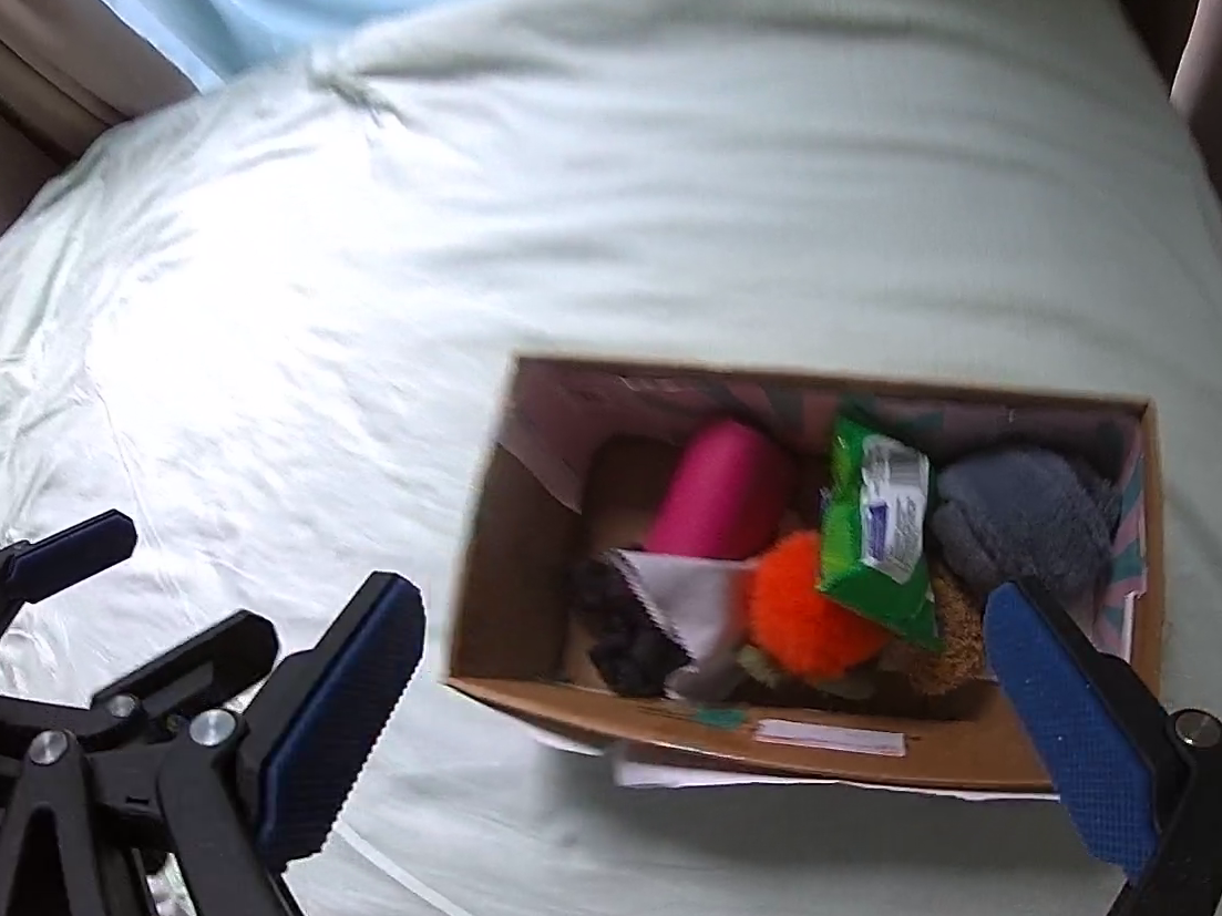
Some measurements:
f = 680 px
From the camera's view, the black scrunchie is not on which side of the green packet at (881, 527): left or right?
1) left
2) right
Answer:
2
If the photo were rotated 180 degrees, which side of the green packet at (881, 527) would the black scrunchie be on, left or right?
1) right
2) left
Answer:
1
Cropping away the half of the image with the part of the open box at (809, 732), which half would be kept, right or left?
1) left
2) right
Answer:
1
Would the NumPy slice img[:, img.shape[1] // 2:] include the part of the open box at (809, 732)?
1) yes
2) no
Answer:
1
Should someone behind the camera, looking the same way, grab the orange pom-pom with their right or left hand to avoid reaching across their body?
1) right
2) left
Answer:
1
